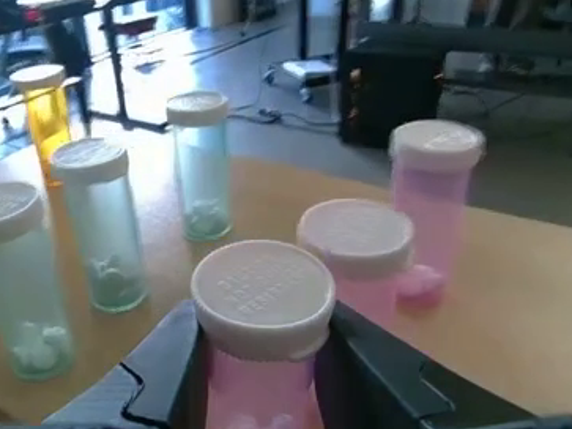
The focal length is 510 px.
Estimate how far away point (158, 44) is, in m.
4.524
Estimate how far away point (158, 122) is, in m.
3.017
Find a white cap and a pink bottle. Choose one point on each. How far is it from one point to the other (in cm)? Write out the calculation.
White cap: pixel (262, 284), depth ≈ 9.3 cm
Pink bottle: pixel (437, 145), depth ≈ 15.7 cm
Difference across the image ≈ 7.0 cm
Depth difference = 15.7 − 9.3 = 6.4 cm
Total distance = √(difference across the image² + depth difference²) = √(7.0² + 6.4²) = 9.5 cm
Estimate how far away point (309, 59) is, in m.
3.493
